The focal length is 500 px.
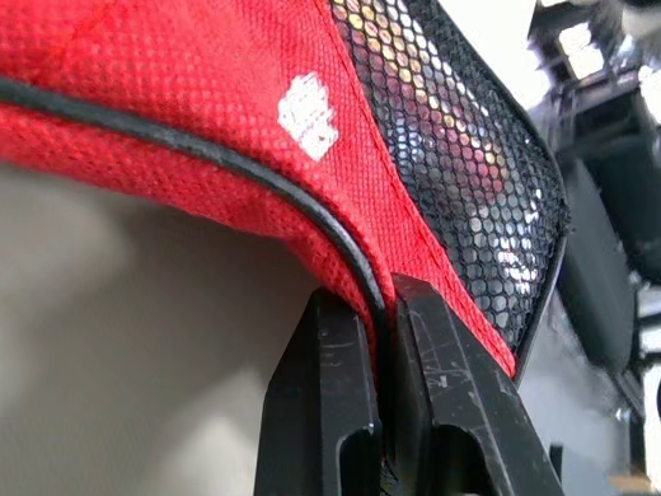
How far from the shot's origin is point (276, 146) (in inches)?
2.58

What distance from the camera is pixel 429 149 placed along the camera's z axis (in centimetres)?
14.2

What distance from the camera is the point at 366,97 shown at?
13.0 centimetres

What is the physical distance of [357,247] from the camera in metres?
0.07

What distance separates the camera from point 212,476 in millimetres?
110

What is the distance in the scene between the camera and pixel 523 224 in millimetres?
171

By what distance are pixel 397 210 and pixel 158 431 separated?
7.3 centimetres

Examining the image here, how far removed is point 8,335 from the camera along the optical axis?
0.09m

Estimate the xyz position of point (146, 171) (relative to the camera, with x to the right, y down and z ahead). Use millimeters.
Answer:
(-23, -10, 62)

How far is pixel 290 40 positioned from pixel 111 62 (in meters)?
0.06

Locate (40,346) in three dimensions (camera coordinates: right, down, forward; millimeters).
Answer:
(-54, 18, 91)

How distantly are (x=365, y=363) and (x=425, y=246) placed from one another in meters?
0.07

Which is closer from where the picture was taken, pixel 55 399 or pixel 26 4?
pixel 26 4

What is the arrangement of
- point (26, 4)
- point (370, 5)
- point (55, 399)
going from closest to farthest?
1. point (26, 4)
2. point (55, 399)
3. point (370, 5)

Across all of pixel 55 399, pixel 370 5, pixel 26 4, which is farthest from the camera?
pixel 370 5

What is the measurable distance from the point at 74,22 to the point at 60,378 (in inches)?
2.55

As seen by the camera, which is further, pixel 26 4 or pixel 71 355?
pixel 71 355

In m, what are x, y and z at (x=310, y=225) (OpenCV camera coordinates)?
(-0.003, -0.003, 0.070)

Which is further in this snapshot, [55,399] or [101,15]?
[55,399]

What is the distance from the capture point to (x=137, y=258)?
103 mm

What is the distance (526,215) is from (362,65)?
0.271 feet

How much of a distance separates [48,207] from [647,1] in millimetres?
202

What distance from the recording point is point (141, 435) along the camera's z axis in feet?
0.33
